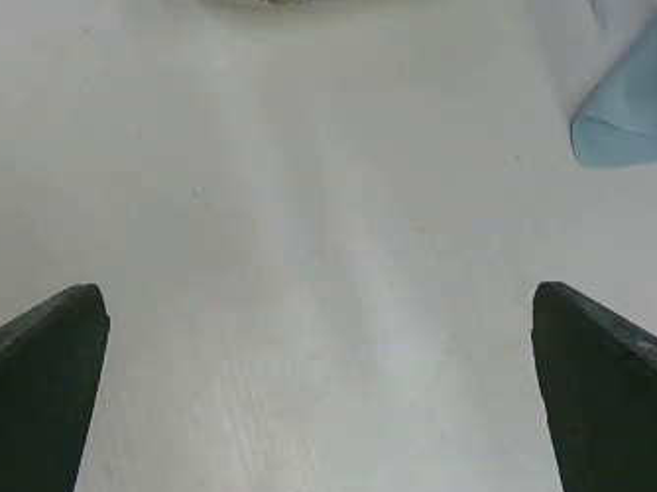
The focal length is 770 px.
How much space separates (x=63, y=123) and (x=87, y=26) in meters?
0.043

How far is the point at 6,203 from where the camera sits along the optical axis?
11.37 inches

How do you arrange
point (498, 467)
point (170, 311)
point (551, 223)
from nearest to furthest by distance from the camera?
point (170, 311) → point (498, 467) → point (551, 223)

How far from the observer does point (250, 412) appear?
31.4 cm

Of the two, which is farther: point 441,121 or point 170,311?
point 441,121

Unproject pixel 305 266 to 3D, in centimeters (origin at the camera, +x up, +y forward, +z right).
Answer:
(-0.9, 33.2, -1.0)

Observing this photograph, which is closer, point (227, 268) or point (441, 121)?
point (227, 268)

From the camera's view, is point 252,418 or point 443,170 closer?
point 252,418

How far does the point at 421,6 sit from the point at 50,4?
0.176 m

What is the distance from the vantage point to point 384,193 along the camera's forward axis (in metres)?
0.352

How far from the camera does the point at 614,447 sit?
108 millimetres

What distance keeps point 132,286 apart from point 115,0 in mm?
120

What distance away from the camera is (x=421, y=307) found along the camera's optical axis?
1.152ft

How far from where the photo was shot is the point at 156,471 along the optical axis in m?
0.297

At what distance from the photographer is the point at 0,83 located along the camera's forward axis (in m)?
0.294

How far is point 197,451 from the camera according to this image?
304 millimetres

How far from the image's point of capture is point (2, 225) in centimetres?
28.7

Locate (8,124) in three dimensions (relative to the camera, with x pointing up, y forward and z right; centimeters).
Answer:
(4.7, 29.3, -12.4)

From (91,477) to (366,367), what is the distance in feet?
0.393

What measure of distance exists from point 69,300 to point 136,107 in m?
0.197

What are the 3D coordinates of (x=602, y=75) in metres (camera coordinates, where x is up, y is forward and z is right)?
(0.094, 0.416, 0.151)

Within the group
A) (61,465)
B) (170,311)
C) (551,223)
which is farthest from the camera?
(551,223)

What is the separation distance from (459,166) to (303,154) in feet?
0.263
